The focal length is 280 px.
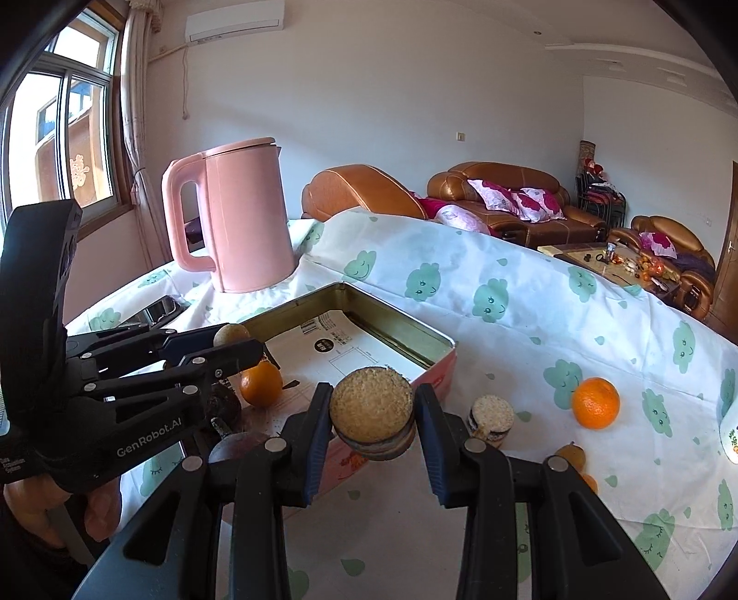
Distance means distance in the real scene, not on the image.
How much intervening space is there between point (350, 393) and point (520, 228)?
2.31m

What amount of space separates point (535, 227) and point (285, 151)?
213.2 centimetres

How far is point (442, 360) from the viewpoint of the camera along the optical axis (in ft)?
0.62

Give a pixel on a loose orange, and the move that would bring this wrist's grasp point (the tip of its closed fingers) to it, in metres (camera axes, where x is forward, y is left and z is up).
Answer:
(596, 403), offset (0.035, -0.175, -0.030)

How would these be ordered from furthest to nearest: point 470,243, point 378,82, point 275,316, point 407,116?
point 407,116, point 378,82, point 470,243, point 275,316

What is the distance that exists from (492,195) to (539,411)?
7.639 feet

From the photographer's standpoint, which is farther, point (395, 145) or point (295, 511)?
point (395, 145)

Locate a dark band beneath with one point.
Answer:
(377, 447)

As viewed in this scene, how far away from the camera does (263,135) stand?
1.75 metres

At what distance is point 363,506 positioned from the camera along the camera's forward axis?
0.480ft

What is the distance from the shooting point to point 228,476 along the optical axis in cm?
6.3

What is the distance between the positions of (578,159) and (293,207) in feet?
13.16

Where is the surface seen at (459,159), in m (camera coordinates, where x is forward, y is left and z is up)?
(2.423, -0.871, 1.594)

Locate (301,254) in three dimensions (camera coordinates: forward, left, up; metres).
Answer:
(0.447, 0.116, 0.105)

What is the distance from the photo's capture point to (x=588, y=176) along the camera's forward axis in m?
2.59

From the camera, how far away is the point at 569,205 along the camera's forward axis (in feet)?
8.95

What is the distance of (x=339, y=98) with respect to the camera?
70.12 inches

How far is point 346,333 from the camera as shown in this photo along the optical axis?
0.29 metres

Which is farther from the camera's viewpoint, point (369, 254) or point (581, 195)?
point (581, 195)
